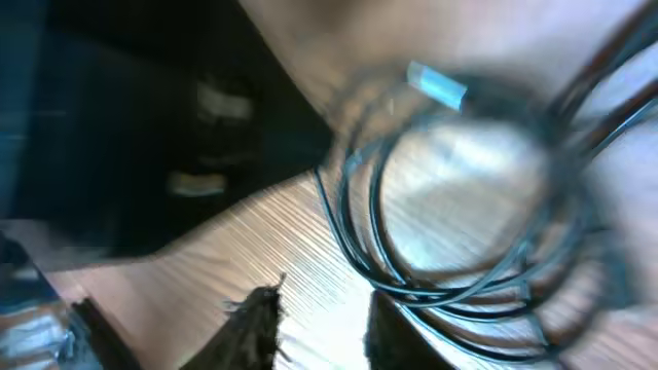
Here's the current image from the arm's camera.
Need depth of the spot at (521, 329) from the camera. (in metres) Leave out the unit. 0.159
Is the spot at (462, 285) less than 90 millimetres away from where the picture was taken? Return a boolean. False
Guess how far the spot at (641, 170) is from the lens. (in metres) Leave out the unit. 0.128
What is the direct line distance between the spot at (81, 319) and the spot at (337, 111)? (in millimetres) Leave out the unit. 418
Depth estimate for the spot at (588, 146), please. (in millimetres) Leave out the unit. 136
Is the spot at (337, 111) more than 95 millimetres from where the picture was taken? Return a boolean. True
